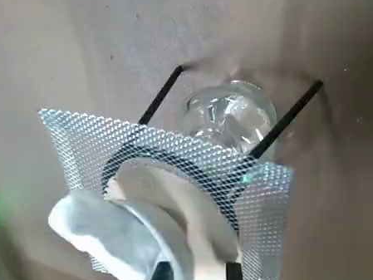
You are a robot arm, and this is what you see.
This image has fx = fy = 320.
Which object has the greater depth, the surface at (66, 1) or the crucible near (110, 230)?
The surface at (66, 1)
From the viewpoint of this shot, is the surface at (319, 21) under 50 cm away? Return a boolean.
True
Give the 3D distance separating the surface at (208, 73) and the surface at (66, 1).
13.9 cm
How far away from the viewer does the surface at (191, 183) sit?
14.5 cm
